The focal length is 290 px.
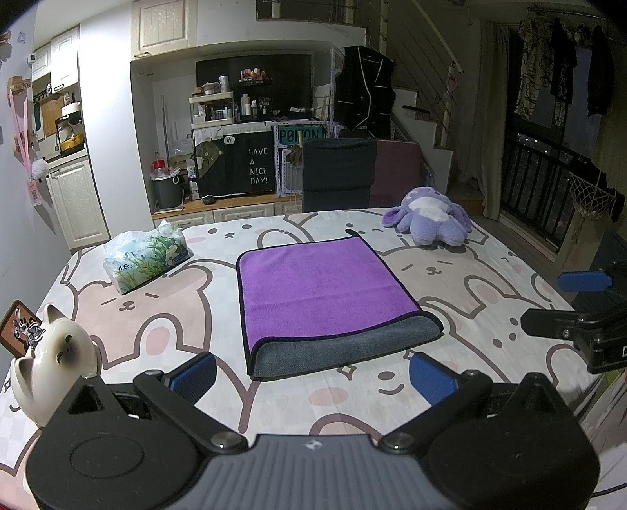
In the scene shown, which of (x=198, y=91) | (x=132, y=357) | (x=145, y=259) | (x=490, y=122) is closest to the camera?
(x=132, y=357)

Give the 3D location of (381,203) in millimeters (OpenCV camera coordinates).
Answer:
(536, -640, 2175)

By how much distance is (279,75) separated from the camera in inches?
78.41

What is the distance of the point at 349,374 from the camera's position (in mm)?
389

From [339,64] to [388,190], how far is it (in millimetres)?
1056

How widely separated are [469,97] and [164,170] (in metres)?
3.063

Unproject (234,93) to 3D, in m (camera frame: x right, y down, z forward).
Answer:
(-0.600, -1.479, 1.839)

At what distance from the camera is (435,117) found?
207.4 cm

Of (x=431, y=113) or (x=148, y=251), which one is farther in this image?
(x=431, y=113)

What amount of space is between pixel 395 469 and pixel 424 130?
8.682 feet

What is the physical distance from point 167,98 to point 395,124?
1938 mm

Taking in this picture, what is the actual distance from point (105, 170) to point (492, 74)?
3762mm

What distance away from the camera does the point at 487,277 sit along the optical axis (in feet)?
1.887

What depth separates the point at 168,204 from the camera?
2.108 metres

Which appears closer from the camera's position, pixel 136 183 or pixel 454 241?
pixel 454 241

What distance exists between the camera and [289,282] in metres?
0.542

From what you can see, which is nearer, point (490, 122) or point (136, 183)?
point (136, 183)

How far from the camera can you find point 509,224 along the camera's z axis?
8.474ft

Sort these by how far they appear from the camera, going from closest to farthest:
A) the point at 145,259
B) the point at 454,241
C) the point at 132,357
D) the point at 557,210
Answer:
the point at 132,357
the point at 145,259
the point at 454,241
the point at 557,210

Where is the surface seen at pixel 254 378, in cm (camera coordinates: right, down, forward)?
(-7.8, 12.6, 38.0)

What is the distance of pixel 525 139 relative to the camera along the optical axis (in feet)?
6.968

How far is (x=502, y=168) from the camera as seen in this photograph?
8.351 feet

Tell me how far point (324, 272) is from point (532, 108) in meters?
2.249
